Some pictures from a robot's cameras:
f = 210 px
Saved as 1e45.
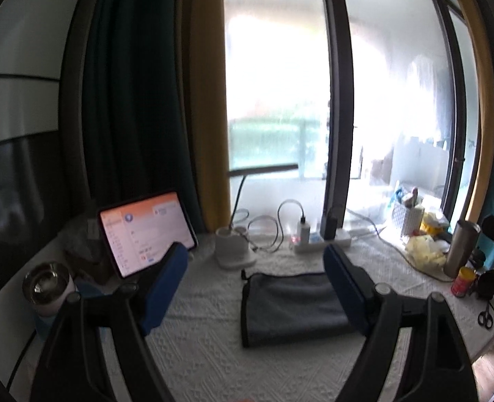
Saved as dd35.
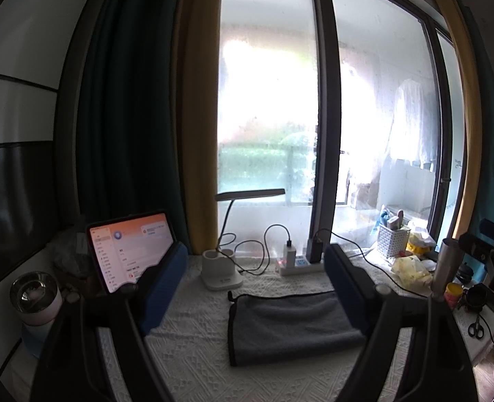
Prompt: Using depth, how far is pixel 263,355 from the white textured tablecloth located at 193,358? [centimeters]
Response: 12.3 centimetres

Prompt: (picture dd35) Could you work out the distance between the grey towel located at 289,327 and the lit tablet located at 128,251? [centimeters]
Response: 41.2 centimetres

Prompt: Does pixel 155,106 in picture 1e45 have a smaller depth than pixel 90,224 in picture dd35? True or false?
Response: False

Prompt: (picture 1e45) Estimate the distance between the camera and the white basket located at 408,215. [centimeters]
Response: 53.9 centimetres

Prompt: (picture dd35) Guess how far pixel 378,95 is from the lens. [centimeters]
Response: 68.4 centimetres

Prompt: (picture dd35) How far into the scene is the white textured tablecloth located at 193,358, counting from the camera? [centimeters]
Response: 29.0 centimetres

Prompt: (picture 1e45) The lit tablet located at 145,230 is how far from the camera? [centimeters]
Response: 48.4 centimetres

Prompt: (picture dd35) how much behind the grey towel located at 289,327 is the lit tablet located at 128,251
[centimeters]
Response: 8.3 centimetres

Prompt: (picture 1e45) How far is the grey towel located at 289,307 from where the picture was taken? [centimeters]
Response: 38.1 centimetres

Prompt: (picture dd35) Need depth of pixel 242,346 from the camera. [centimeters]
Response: 31.2 centimetres

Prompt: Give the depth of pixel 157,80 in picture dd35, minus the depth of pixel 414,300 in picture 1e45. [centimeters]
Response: 36.8 centimetres

